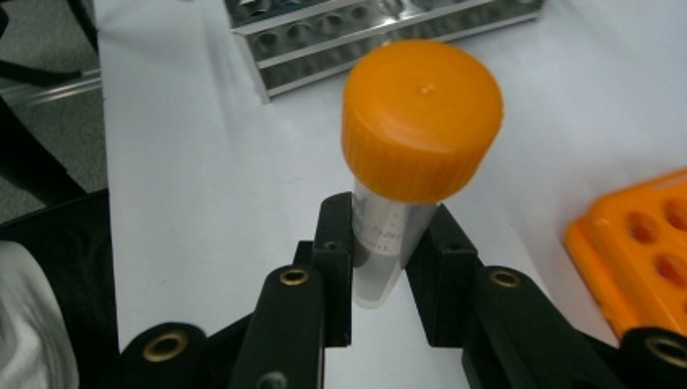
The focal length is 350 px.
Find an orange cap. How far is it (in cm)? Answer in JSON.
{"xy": [423, 104], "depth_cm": 4.7}
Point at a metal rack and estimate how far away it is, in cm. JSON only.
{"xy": [303, 38], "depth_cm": 24.4}
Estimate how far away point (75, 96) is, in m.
1.168
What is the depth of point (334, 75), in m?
0.285
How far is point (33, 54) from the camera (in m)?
1.268
